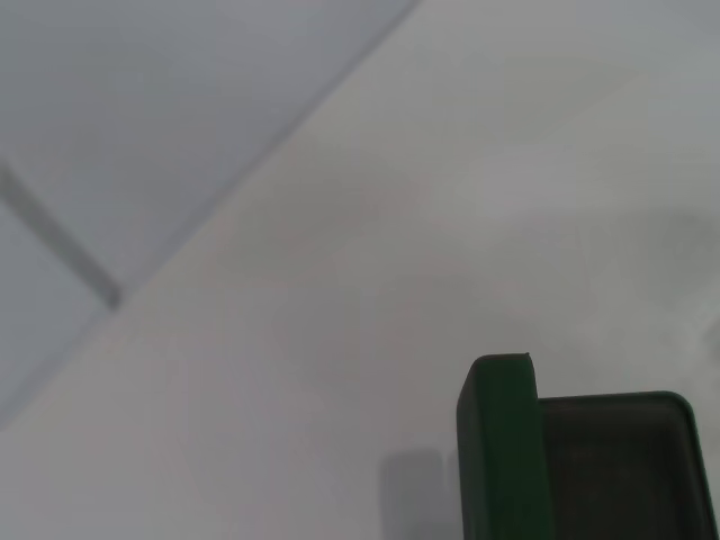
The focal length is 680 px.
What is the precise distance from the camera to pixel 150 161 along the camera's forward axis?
40.1 centimetres

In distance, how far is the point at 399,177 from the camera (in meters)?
0.417

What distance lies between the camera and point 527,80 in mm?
434

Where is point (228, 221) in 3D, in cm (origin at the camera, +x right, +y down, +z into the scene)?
(-7.8, -3.3, 43.3)

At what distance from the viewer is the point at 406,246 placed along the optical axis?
39.3 cm

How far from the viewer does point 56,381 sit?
0.401m

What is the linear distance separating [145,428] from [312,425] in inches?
3.64

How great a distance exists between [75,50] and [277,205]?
143mm

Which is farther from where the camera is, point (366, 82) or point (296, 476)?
point (366, 82)

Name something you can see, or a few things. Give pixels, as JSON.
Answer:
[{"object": "green glasses case", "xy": [585, 473]}]

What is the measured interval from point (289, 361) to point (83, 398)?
0.121 metres

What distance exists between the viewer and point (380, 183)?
41.8 cm

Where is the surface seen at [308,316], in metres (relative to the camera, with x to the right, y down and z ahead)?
(-0.025, 0.025, 0.385)

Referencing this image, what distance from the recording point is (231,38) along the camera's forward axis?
38.3 cm

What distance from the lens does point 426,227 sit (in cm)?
39.6

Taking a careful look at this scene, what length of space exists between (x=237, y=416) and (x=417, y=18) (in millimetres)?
296
